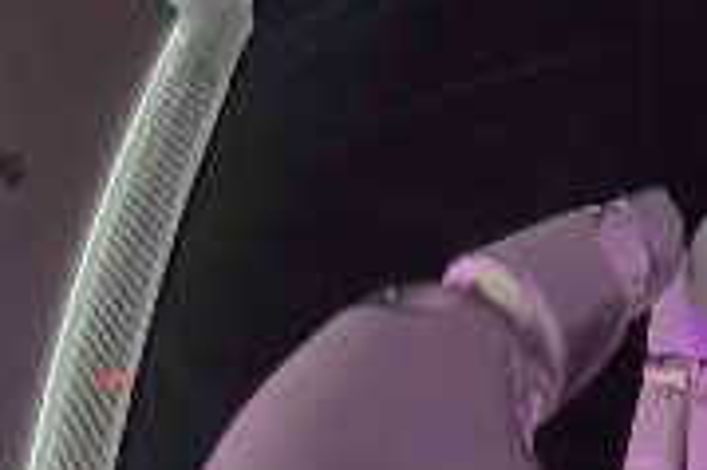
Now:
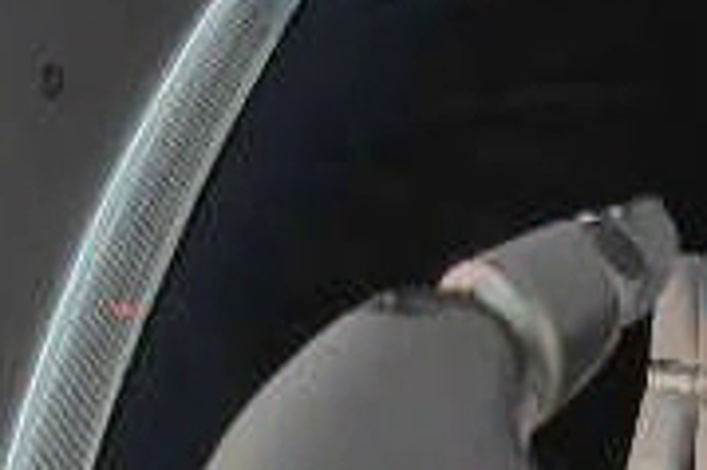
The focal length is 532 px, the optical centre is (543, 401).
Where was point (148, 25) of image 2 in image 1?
[99, 95]
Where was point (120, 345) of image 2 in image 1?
[112, 413]
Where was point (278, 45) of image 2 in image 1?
[230, 87]
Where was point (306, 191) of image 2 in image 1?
[273, 222]
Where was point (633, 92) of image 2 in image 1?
[580, 54]
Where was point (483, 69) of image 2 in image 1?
[431, 64]
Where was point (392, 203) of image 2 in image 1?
[359, 213]
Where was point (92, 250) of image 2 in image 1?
[72, 326]
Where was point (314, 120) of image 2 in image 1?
[272, 152]
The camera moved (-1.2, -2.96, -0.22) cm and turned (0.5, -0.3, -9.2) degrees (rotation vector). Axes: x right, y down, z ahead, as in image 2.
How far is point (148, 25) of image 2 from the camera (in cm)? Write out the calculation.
In image 1: (99, 95)
Lens distortion: too large to triangulate
Estimated depth ≈ 125.1 cm
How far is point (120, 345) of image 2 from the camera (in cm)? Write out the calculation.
In image 1: (112, 413)
Lens distortion: too large to triangulate
Estimated depth ≈ 130.1 cm
